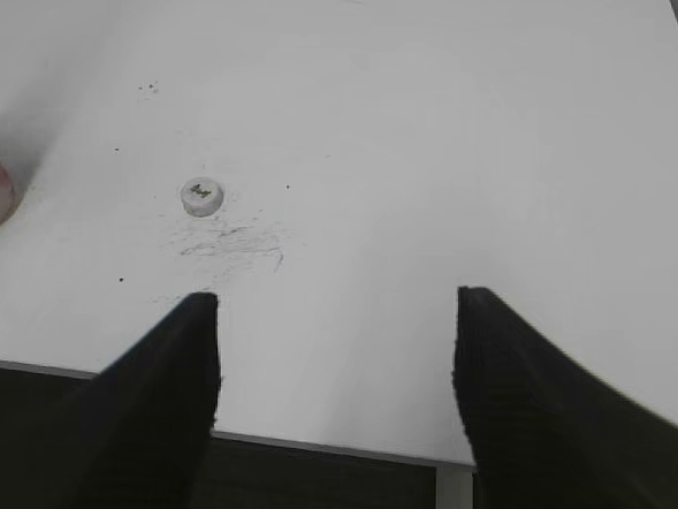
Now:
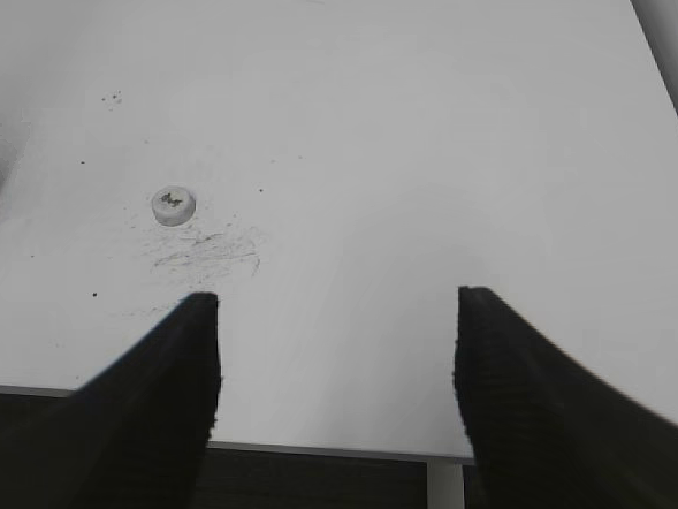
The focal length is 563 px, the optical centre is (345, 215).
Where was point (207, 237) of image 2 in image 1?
[233, 230]
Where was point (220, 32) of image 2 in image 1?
[254, 28]
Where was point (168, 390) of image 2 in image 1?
on the gripper
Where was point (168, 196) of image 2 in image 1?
[198, 187]
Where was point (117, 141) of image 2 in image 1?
[150, 131]
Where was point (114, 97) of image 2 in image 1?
[150, 86]
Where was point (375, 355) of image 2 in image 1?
[394, 355]
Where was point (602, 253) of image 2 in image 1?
[629, 266]
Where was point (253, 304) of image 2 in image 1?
[275, 298]
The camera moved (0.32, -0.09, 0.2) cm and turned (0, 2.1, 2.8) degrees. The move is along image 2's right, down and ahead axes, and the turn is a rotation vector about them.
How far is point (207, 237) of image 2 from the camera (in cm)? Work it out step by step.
Match in image 1: (233, 230)
Lens distortion: small
With the camera's turn undone = (233, 230) rotated by (0, -2.1, -2.8) degrees = (212, 236)
Parallax in x = 212 - 207 = 5 px, too small to triangulate
Depth: about 41.6 cm
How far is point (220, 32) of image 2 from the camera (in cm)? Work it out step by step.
Match in image 1: (254, 28)
Lens distortion: small
With the camera's turn undone = (254, 28) rotated by (0, -2.1, -2.8) degrees = (224, 32)
Parallax in x = 224 - 220 = 4 px, too small to triangulate
Depth: about 55.8 cm
